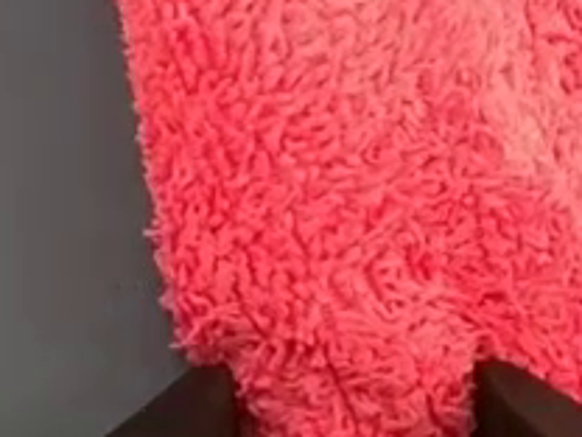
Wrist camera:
The camera's distance to the thick ridge at (314, 161) comes out to 105 mm.
Measured in 3D, the distance from the point at (256, 429) to the thick ridge at (314, 161) is 31 mm.
The point at (337, 373) has a depth from the camera of 99 mm.
